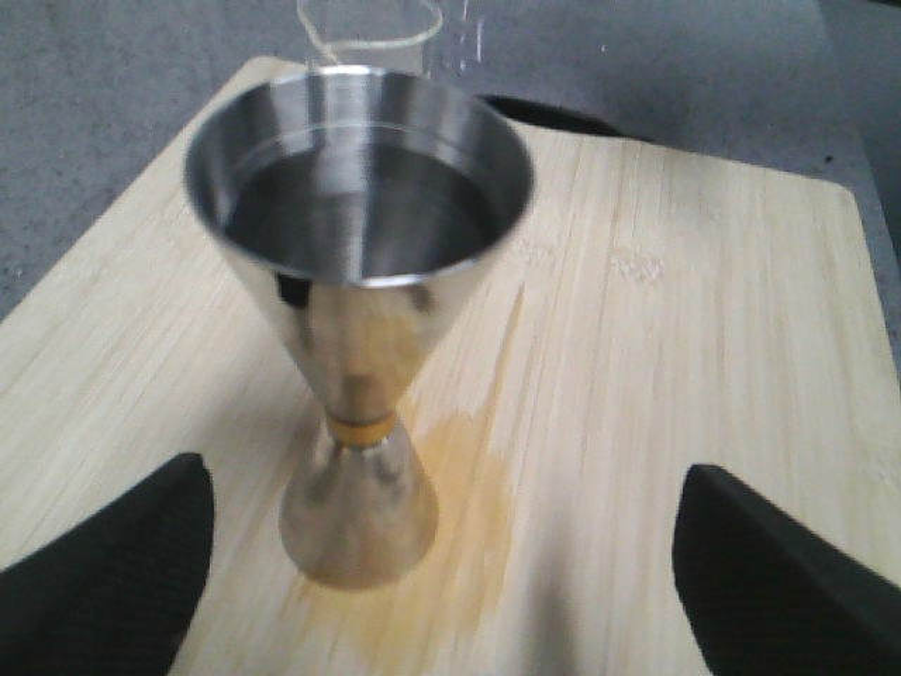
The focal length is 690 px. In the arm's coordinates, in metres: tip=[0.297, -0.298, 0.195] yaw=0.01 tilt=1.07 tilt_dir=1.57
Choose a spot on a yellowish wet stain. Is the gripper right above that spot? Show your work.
Yellowish wet stain: pixel (465, 480)
Going straight down, the gripper lands at: (430, 629)
Error right in the image ~ 0.008 m
Error up in the image ~ 0.038 m
Image right, in the arm's axes = (cos(yaw), sin(yaw)) = (cos(0.01), sin(0.01)) = (1.000, 0.010)
Image up, in the arm's axes = (-sin(yaw), cos(yaw)) = (-0.010, 1.000)
Move = error right * image right + error up * image up = 0.008 * (1.000, 0.010) + 0.038 * (-0.010, 1.000) = (0.008, 0.038) m
Target = tip + move = (0.297, -0.298) + (0.008, 0.038) = (0.305, -0.260) m
Distance to move = sqrt(0.008**2 + 0.038**2) = 0.039 m
Lined up (within 0.02 m)? 0.039 >= 0.02, so no
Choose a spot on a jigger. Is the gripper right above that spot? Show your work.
Jigger: pixel (359, 354)
Going straight down, the gripper lands at: (430, 629)
Error right in the image ~ -0.015 m
Error up in the image ~ 0.009 m
Image right, in the arm's axes = (cos(yaw), sin(yaw)) = (cos(0.01), sin(0.01)) = (1.000, 0.010)
Image up, in the arm's axes = (-sin(yaw), cos(yaw)) = (-0.010, 1.000)
Move = error right * image right + error up * image up = -0.015 * (1.000, 0.010) + 0.009 * (-0.010, 1.000) = (-0.015, 0.009) m
Target = tip + move = (0.297, -0.298) + (-0.015, 0.009) = (0.282, -0.289) m
Distance to move = sqrt((-0.015)**2 + 0.009**2) = 0.017 m
Lined up (within 0.02 m)? 0.017 < 0.02, so yes
